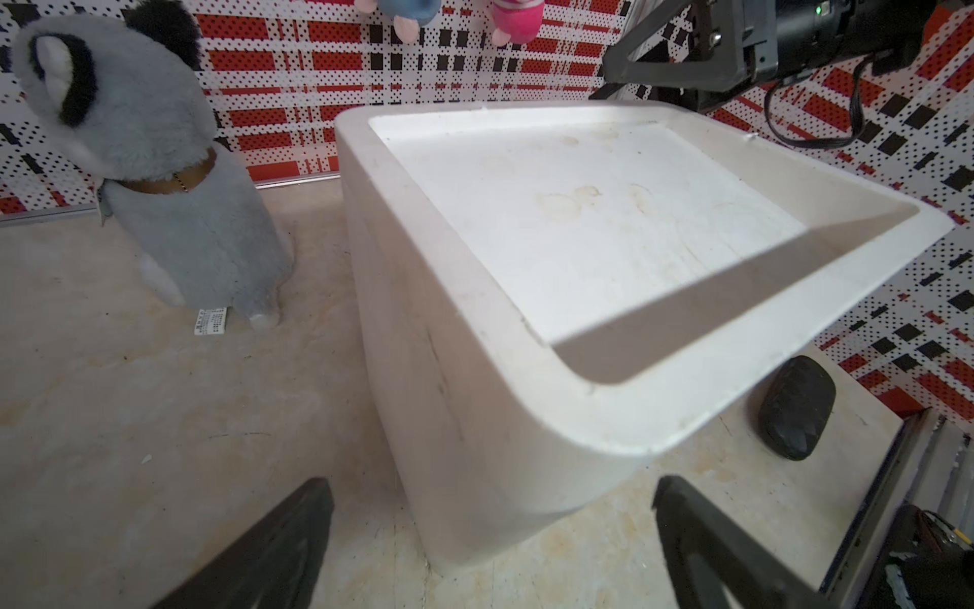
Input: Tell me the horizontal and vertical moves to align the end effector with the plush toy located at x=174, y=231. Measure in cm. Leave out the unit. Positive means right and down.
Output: [-28.2, -0.3]
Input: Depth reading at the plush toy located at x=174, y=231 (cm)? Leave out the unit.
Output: 30.3
